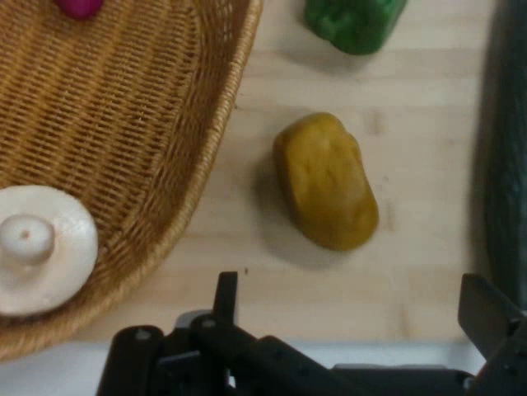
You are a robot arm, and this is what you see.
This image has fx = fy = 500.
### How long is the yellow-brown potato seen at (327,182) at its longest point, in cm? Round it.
Approximately 9 centimeters

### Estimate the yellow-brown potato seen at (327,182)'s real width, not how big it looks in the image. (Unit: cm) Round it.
Approximately 5 centimeters

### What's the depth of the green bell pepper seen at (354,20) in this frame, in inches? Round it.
Approximately 14 inches

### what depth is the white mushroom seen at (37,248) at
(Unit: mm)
Approximately 255 millimeters

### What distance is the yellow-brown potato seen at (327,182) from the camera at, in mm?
Approximately 305 millimeters

